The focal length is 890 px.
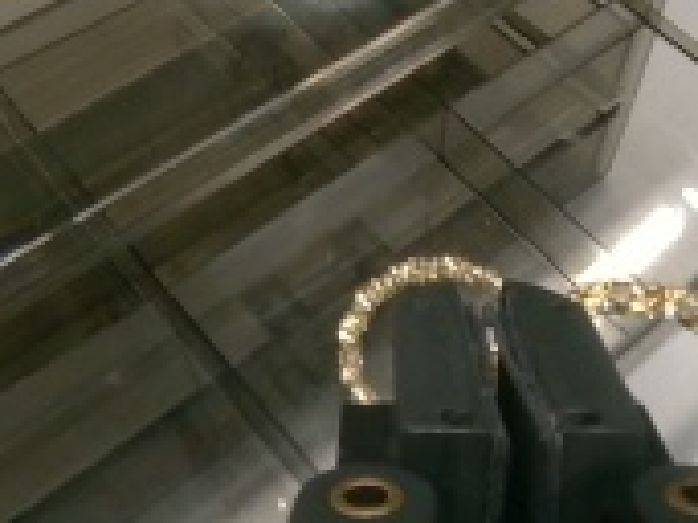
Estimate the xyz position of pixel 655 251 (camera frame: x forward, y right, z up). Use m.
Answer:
(0.276, 0.097, 0.003)

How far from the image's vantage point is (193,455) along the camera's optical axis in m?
0.232

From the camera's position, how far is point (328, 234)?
0.201 metres

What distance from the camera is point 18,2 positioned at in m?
0.252

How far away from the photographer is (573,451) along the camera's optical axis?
0.246ft

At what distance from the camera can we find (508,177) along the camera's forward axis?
245 millimetres

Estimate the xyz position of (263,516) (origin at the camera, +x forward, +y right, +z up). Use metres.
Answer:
(0.233, -0.022, -0.068)

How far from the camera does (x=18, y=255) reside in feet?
0.508

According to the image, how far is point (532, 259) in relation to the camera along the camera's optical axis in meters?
0.276

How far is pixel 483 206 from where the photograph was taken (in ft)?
0.810

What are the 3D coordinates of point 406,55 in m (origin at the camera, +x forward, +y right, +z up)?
(0.179, 0.012, 0.041)

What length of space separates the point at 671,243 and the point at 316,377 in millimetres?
122

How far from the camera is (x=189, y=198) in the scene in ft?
0.534
